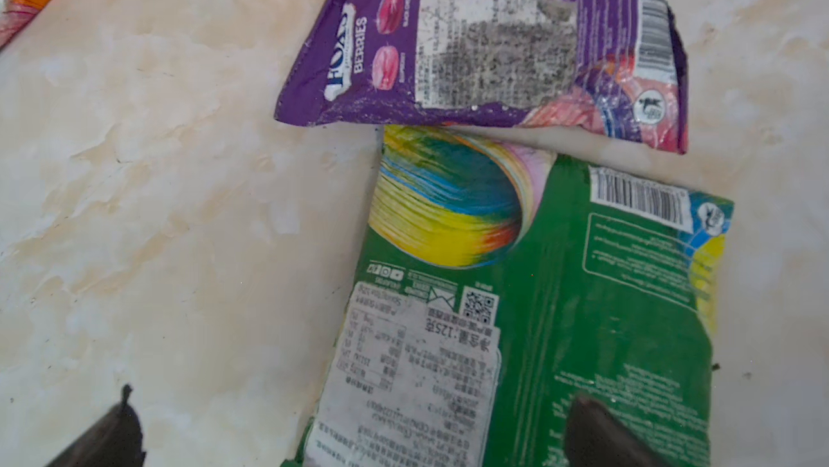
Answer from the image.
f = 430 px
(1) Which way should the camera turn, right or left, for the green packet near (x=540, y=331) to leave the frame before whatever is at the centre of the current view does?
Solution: left
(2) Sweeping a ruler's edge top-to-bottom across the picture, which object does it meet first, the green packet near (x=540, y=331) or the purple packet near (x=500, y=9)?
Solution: the purple packet
